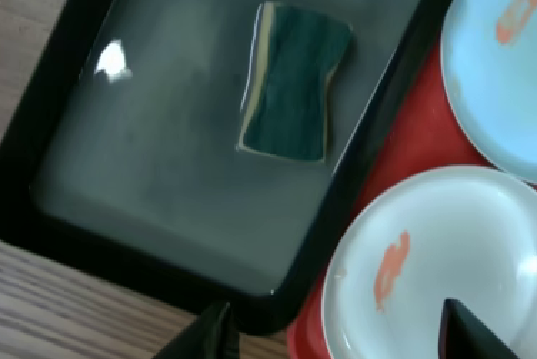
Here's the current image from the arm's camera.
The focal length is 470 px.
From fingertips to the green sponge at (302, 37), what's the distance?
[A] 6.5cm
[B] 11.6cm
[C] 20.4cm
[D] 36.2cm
C
